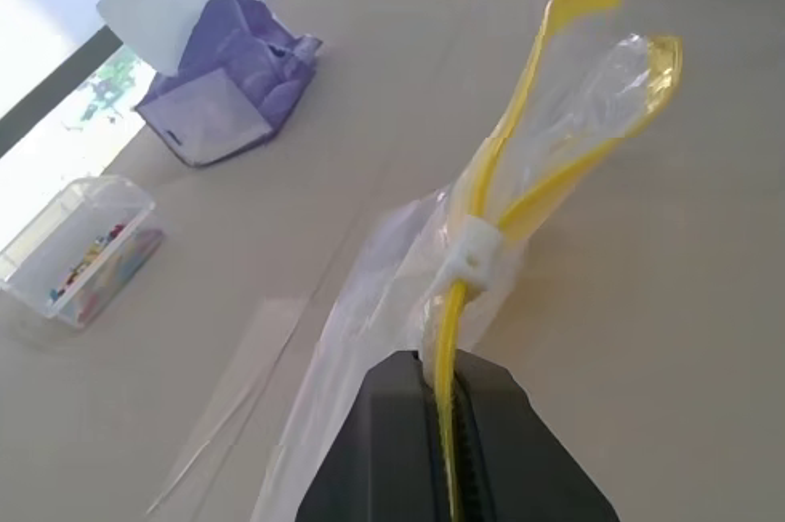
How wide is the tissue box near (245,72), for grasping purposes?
8.0 centimetres
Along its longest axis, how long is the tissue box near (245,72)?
12.4 centimetres
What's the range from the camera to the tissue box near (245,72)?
41.7 centimetres
